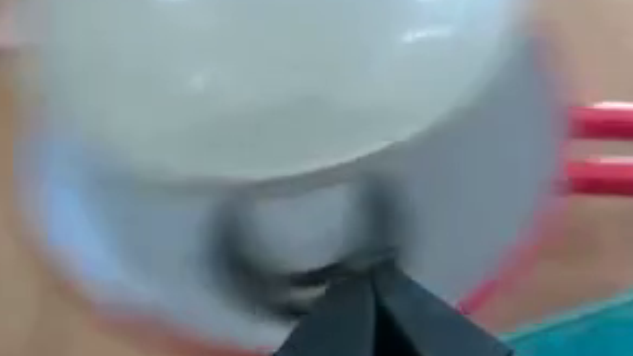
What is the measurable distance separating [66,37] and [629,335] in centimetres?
19.0

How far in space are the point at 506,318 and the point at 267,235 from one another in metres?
0.166

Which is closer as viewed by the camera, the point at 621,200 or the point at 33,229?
the point at 621,200

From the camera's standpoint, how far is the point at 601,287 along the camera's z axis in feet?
0.828

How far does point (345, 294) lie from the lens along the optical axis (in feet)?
0.310

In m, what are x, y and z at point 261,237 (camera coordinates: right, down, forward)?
(-0.009, 0.010, 0.112)

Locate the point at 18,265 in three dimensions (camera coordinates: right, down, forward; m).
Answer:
(-0.132, 0.039, 0.310)

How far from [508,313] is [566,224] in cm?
4.3

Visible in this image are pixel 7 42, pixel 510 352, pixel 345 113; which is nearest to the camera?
pixel 510 352

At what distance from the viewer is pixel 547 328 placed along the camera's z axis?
233 millimetres

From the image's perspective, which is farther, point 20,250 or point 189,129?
point 20,250

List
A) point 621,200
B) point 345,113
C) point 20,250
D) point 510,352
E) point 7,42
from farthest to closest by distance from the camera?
1. point 7,42
2. point 20,250
3. point 621,200
4. point 345,113
5. point 510,352

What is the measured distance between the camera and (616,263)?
10.08 inches

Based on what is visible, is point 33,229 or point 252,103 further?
point 33,229

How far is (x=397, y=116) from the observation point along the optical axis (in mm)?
106

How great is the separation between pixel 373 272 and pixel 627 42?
24.8cm

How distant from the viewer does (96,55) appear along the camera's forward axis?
115 millimetres

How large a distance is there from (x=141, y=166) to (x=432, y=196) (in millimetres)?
46

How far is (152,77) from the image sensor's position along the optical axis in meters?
0.112

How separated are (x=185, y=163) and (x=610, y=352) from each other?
0.560 ft

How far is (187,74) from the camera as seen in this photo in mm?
111

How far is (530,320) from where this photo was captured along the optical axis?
252mm

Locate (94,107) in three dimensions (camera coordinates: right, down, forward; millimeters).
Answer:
(-35, -11, 112)
